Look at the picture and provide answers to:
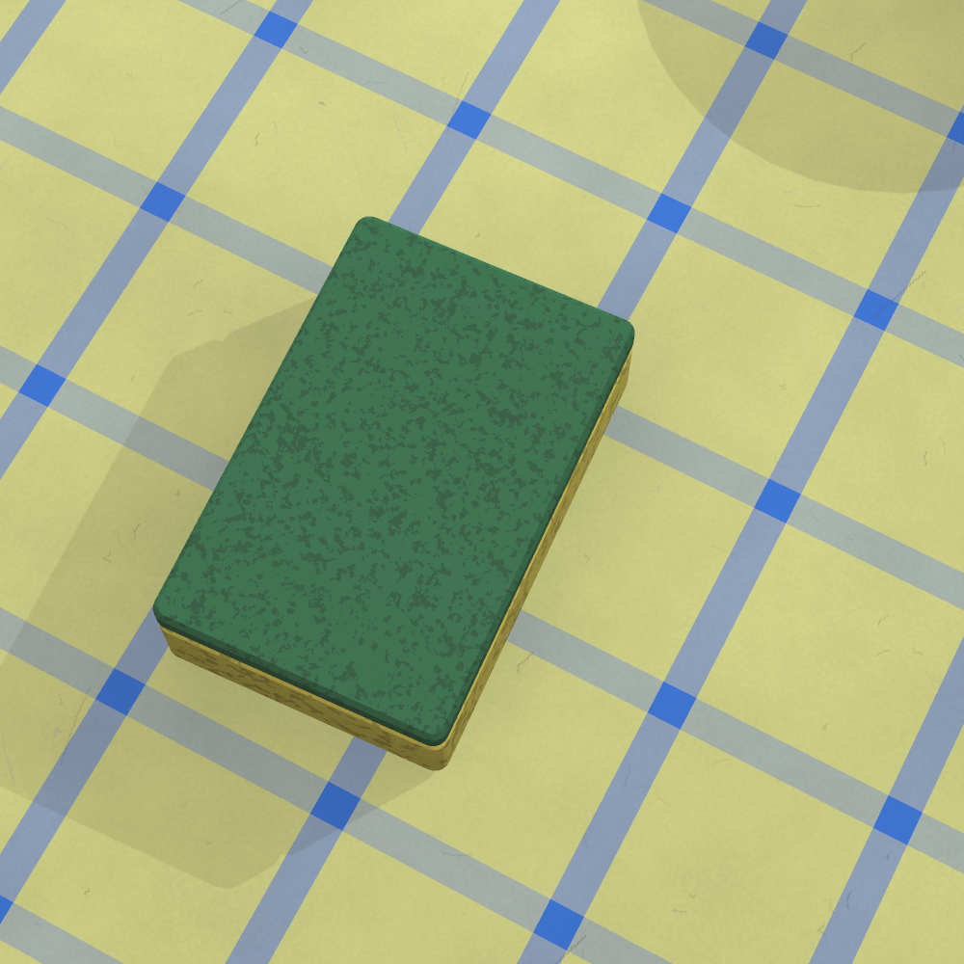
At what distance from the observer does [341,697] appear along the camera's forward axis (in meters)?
0.400

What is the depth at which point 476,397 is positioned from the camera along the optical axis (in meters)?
0.420

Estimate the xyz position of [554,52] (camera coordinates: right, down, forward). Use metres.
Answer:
(0.016, -0.093, 0.478)

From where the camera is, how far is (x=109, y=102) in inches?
18.63

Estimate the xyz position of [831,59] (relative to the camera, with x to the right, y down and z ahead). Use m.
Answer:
(0.076, -0.091, 0.477)

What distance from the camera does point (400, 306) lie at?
42.7cm

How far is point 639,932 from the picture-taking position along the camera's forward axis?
1.346ft

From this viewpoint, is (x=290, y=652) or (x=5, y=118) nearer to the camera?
(x=290, y=652)

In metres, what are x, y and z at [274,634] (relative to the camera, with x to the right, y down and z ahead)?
(-0.038, 0.028, 0.403)

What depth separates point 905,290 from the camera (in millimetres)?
457

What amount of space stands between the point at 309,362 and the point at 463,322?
3.1 cm

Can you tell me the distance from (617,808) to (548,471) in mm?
65

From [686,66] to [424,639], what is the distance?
0.492ft

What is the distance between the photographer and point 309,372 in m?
0.422

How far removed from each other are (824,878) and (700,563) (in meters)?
0.066

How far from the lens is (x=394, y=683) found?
400 mm

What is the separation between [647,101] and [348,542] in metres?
0.128

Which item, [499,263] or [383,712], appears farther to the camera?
[499,263]

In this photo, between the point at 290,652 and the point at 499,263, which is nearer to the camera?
the point at 290,652

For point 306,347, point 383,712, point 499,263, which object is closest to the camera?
point 383,712

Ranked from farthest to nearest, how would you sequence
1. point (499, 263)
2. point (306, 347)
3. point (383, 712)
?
point (499, 263) → point (306, 347) → point (383, 712)

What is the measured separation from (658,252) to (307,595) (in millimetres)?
112

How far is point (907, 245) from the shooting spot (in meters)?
0.461
